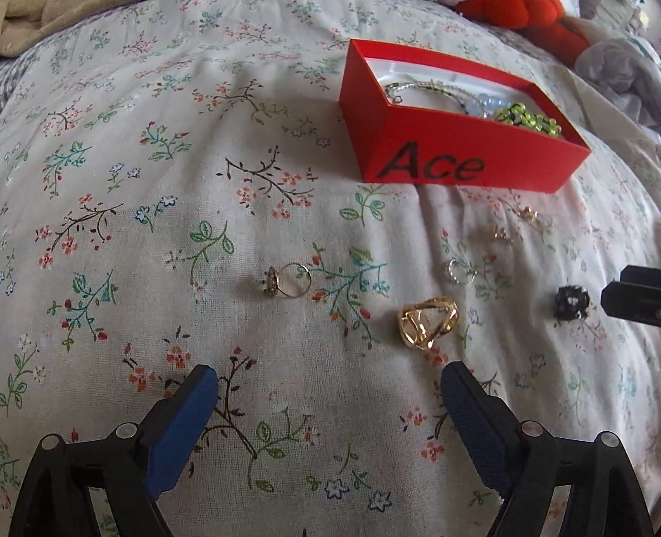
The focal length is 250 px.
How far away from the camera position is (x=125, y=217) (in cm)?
13.2

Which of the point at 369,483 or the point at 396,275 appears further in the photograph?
the point at 396,275

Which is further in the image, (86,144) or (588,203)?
(588,203)

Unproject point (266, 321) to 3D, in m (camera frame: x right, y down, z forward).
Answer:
(-0.028, 0.018, 0.128)

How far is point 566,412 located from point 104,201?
27.8 cm

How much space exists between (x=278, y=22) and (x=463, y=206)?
34.2cm

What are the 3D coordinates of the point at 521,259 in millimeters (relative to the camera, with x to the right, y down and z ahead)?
(116, -12, 161)

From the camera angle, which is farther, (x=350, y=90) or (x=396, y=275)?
(x=350, y=90)

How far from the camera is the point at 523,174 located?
7.02 inches

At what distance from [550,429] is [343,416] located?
0.358 ft

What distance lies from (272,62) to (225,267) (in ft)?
0.712

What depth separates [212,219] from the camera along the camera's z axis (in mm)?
140

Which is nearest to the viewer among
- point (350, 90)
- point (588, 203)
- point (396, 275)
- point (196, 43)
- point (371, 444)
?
point (371, 444)

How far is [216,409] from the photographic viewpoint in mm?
105

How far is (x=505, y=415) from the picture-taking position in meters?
0.070

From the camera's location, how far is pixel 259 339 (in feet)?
0.405

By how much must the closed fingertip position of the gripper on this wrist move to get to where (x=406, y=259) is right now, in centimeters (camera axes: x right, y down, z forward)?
(3.9, -4.5, 2.4)

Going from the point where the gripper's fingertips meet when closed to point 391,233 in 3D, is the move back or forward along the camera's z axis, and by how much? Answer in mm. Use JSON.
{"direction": "forward", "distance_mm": 31}

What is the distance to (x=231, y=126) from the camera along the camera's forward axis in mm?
172

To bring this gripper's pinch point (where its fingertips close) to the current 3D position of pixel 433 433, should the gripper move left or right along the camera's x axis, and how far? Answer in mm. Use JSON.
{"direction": "right", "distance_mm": 44}

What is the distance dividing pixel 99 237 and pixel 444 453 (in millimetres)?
195

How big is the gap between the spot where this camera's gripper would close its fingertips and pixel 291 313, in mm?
26

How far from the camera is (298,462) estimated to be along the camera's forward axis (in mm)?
101

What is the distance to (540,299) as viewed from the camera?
0.149 meters

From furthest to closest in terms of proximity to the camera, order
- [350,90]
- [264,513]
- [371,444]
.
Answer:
[350,90]
[371,444]
[264,513]

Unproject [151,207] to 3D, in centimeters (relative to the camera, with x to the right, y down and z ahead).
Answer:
(-9.4, -3.7, 13.7)

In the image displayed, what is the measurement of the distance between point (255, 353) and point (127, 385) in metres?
0.059
